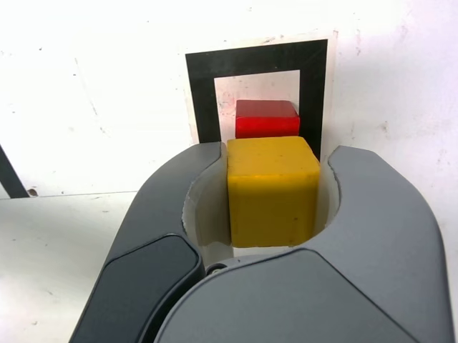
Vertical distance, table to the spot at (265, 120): 0.04 metres.
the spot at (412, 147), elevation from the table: 0.00 metres.
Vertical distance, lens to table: 0.21 metres.
